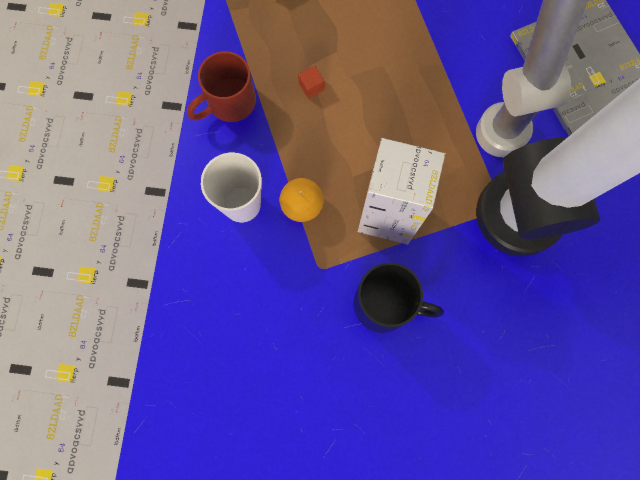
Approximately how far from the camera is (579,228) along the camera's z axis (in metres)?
0.748

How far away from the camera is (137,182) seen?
157.1cm

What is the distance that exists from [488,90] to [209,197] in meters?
0.463

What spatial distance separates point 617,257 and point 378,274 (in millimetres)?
355

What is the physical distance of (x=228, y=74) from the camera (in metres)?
0.895

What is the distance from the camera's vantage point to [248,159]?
76.9 centimetres

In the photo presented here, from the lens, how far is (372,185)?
667 mm

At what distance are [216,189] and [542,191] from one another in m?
0.428

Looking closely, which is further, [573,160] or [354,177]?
[354,177]

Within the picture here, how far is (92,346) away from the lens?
4.846 ft

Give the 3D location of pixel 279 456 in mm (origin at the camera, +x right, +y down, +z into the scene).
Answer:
(-55, 292, 790)

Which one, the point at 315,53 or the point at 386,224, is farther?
the point at 315,53

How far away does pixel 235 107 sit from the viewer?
85.2cm

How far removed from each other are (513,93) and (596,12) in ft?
1.042

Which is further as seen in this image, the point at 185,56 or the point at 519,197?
the point at 185,56

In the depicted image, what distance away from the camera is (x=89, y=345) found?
1.477 metres

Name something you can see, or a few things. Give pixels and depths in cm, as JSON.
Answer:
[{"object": "mug", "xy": [224, 82], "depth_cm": 90.6}, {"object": "box", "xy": [400, 191], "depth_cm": 66.5}]

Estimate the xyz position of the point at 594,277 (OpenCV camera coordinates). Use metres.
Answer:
(0.395, 0.054, 0.843)
